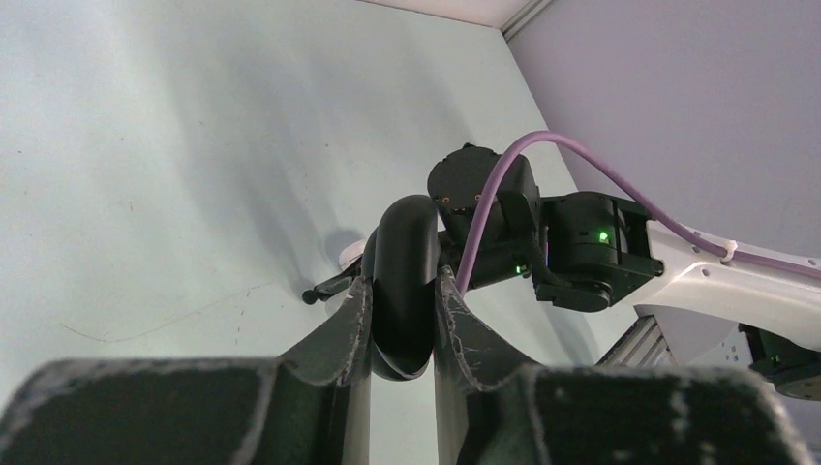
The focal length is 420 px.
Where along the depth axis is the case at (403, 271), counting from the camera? 0.137 metres
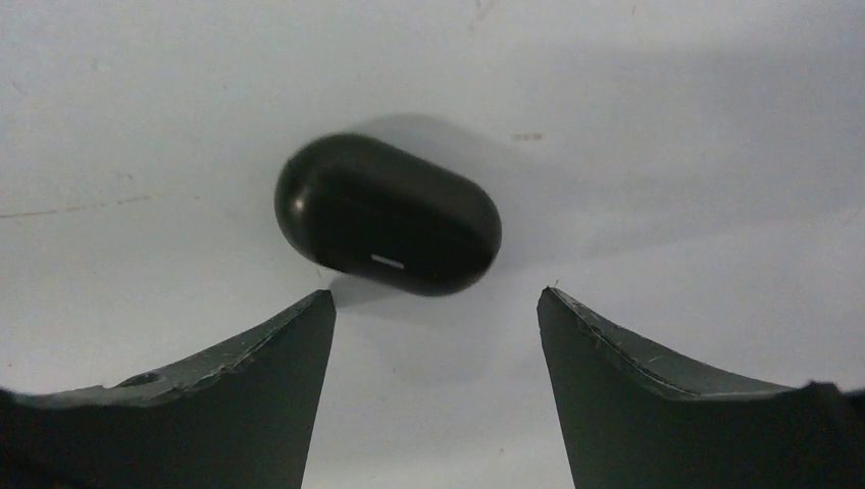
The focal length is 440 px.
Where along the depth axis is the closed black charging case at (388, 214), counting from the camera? 0.119 metres
